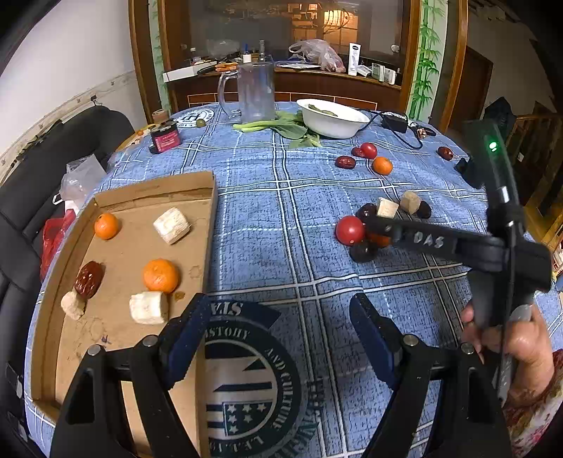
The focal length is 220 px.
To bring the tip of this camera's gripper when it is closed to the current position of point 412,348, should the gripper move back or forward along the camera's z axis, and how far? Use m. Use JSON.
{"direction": "back", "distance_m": 0.067}

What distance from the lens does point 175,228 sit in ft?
0.653

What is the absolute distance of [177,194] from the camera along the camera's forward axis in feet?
0.831

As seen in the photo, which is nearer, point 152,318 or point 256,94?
point 152,318

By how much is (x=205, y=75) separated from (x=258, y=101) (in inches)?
28.61

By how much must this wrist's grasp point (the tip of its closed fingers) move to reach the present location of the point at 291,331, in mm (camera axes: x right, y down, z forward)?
(9, 41, 32)

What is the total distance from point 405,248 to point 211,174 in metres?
0.217

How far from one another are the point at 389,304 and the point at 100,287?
299mm

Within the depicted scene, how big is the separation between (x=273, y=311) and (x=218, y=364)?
0.064 m

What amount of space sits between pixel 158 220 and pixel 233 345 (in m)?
0.144

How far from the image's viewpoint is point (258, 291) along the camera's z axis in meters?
0.185

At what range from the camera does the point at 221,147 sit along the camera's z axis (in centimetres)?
36.0

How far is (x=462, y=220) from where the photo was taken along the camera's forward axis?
0.250 meters

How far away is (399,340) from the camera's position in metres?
0.070

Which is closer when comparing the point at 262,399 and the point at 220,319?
the point at 262,399

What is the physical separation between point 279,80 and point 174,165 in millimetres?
743

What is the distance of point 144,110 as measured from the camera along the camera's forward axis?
1023 mm

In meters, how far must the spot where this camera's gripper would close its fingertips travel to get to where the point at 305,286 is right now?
0.064

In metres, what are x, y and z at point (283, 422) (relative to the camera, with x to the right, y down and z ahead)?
(0.002, 0.133, 0.113)

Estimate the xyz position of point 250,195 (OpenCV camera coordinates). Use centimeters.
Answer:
(-3.8, -5.3, 27.0)

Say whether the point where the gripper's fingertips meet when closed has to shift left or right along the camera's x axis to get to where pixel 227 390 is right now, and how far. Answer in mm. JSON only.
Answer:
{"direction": "left", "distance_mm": 40}

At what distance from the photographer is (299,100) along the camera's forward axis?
38.0cm

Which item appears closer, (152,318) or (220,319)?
(152,318)

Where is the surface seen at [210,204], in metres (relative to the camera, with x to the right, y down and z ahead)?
(-0.070, -0.033, 0.207)

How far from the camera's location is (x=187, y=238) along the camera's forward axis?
22.1 cm

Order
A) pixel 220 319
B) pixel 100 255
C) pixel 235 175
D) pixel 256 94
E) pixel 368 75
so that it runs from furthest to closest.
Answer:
1. pixel 368 75
2. pixel 256 94
3. pixel 235 175
4. pixel 100 255
5. pixel 220 319

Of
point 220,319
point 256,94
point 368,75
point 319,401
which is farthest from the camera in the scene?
point 368,75
